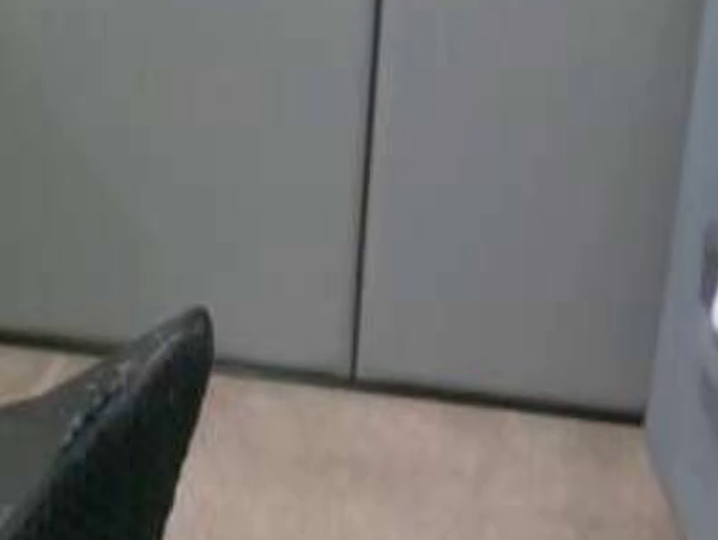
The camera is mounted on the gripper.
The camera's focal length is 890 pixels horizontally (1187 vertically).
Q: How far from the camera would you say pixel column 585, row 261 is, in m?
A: 1.195m
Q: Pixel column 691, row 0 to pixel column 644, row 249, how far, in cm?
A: 25.7cm
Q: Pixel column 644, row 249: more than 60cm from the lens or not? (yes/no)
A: yes
